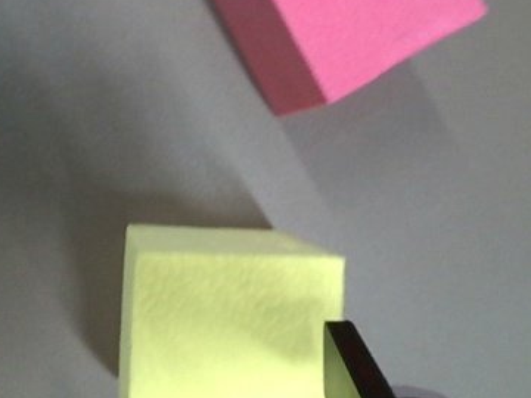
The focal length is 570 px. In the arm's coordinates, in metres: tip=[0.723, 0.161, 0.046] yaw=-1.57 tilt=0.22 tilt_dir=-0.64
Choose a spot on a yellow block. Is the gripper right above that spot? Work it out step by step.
Yellow block: pixel (226, 305)
Where the gripper would land: (157, 330)
Gap right in the picture ≈ 0.017 m
Gap up in the picture ≈ 0.009 m
Picture right, in the arm's axes = (cos(yaw), sin(yaw)) = (cos(-1.57), sin(-1.57)) = (0.001, -1.000)
Picture up, in the arm's axes = (-sin(yaw), cos(yaw)) = (1.000, 0.001)
Move = gap right × picture right + gap up × picture up = 0.017 × (0.001, -1.000) + 0.009 × (1.000, 0.001) = (0.009, -0.017) m
Goal = tip + move = (0.723, 0.161) + (0.009, -0.017) = (0.732, 0.144) m
Length of the move = √(0.009² + (-0.017)²) = 0.019 m
Lined up (within 0.02 m)? 0.019 < 0.02, so yes
